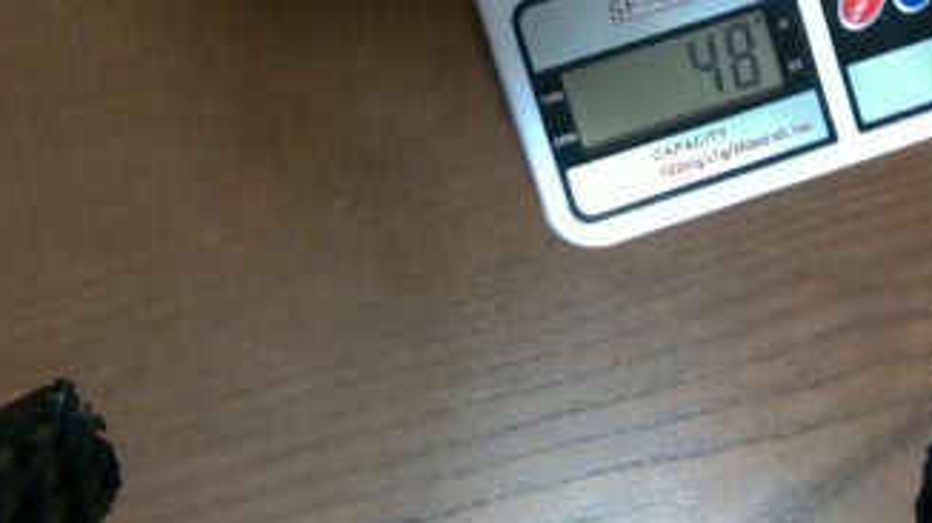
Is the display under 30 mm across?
yes
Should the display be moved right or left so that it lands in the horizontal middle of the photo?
left
